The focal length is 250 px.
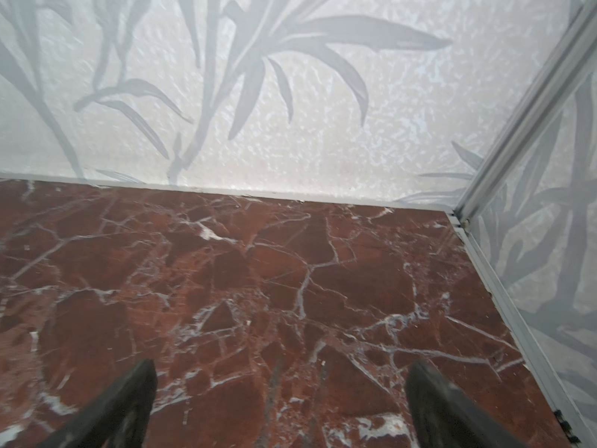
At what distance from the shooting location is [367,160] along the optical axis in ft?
1.607

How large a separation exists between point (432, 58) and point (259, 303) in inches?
16.19

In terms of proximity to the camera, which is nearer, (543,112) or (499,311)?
(499,311)

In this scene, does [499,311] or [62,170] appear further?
[62,170]

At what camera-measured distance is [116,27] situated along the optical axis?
1.145 feet

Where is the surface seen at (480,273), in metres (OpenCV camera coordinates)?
(0.287, 0.074, 0.430)

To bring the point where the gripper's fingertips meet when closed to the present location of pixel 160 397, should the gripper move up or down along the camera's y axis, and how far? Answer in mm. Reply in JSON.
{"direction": "down", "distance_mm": 123}

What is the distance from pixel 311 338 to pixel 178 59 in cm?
42.9

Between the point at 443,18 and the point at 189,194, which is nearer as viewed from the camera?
the point at 443,18

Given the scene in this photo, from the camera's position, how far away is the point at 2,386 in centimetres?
24.3

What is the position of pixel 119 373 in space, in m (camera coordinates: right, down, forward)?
(-0.204, 0.158, 0.266)

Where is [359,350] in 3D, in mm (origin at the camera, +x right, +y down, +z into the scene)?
(73, 145, 315)

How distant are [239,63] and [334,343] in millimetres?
400

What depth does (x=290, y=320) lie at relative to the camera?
1.082ft

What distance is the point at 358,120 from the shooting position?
17.37 inches

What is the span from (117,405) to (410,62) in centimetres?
47.0

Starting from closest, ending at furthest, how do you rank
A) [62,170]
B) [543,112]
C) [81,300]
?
[81,300] < [543,112] < [62,170]

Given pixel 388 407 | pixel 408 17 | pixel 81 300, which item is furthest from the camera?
pixel 408 17

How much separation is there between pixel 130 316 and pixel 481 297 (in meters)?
0.486

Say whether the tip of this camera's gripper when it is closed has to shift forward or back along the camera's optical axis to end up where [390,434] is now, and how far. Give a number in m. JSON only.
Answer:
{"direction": "forward", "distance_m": 0.169}

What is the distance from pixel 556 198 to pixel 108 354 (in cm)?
62.3

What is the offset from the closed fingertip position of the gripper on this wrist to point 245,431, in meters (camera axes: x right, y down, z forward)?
(-0.045, 0.144, 0.154)

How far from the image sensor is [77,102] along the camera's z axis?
0.414m

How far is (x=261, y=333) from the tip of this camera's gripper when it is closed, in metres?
0.237

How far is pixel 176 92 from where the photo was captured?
16.07 inches

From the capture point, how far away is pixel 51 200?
434 millimetres

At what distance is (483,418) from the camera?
0.068 metres
